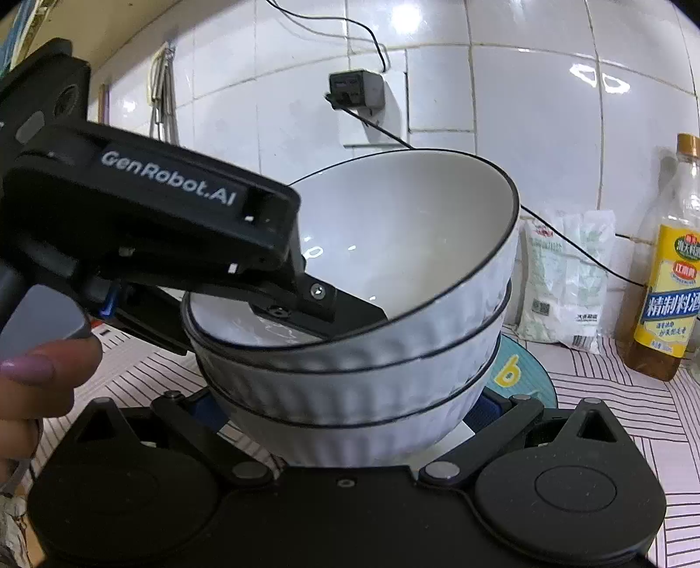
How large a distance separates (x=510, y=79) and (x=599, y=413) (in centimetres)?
34.7

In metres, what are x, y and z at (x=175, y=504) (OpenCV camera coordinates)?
(-0.029, 0.035, 0.043)

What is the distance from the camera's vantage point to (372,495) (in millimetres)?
52

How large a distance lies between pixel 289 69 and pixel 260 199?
41.5cm

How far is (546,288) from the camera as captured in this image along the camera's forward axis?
0.926ft

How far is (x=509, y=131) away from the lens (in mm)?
282

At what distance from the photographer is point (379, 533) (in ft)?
0.14

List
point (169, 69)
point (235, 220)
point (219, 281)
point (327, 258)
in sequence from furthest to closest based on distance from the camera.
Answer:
point (169, 69) > point (327, 258) > point (219, 281) > point (235, 220)

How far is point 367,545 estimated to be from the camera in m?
0.04

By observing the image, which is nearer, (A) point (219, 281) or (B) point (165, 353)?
(A) point (219, 281)

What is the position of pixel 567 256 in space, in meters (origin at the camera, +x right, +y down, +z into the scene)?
(0.223, -0.047, 0.268)

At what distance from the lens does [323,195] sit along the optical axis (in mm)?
147

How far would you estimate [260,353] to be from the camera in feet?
0.21

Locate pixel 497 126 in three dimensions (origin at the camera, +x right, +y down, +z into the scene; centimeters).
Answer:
(16.5, -19.1, 28.6)

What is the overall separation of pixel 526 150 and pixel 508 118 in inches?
1.60

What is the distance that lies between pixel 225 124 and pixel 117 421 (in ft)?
1.63

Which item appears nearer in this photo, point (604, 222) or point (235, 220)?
point (235, 220)

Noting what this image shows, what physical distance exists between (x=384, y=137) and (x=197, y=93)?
1.153ft

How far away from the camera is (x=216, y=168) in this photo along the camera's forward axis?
6.0 cm

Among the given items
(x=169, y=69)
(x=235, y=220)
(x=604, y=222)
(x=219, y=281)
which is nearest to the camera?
(x=235, y=220)

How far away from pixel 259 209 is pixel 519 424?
0.08m

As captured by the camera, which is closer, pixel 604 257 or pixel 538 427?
pixel 538 427

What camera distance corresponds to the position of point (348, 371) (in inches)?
2.58
